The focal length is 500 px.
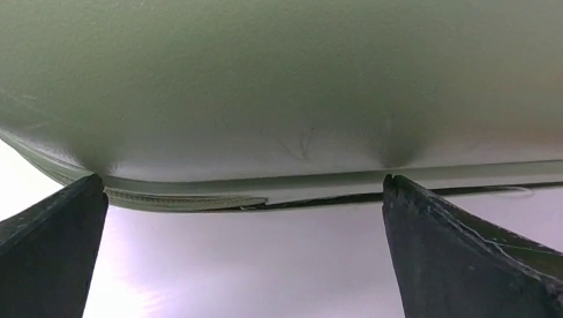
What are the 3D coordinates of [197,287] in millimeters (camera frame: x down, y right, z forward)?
(71, -47, 280)

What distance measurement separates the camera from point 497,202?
0.316 metres

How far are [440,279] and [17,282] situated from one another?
0.278 ft

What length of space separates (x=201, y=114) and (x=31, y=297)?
0.050 m

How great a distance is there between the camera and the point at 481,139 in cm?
11.9

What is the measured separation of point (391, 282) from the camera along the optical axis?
29.9cm

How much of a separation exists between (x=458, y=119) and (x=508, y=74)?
1.5 cm

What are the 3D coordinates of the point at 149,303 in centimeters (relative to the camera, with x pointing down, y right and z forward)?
(7.9, -7.3, 27.4)

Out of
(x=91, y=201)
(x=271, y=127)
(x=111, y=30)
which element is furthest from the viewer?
(x=91, y=201)

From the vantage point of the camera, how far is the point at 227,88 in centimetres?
9.8

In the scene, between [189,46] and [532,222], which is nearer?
[189,46]

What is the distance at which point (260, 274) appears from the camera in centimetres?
28.6

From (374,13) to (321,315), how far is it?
232mm

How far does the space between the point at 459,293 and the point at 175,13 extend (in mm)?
75

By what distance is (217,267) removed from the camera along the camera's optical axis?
283mm

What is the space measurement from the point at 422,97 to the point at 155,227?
209 millimetres

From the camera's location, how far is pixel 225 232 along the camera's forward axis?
286 millimetres

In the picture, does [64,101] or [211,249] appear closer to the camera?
[64,101]

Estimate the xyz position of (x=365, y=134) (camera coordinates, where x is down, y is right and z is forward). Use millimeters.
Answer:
(-6, 19, 115)

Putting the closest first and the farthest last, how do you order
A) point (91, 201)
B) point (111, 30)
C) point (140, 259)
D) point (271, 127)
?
point (111, 30)
point (271, 127)
point (91, 201)
point (140, 259)

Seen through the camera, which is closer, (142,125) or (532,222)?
(142,125)

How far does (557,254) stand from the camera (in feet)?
0.298

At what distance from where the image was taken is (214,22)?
87 mm
